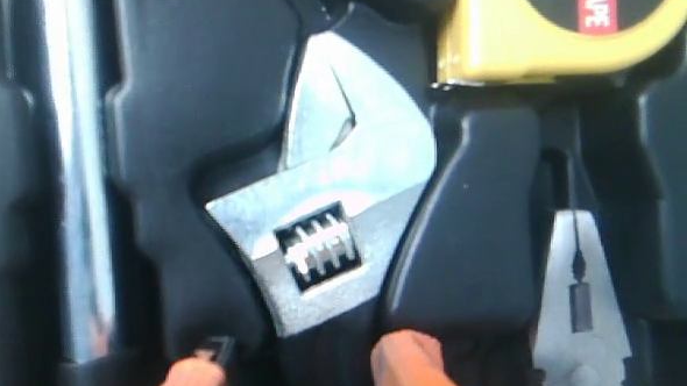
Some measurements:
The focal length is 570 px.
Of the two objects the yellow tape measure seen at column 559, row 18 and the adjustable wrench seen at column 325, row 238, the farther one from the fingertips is the yellow tape measure.
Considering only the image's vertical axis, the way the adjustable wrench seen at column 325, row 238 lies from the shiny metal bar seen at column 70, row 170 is down.
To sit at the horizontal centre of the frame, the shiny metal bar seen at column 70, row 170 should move right.
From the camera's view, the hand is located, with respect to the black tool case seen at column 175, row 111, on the right.
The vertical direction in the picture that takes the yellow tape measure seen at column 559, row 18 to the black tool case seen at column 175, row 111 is down.
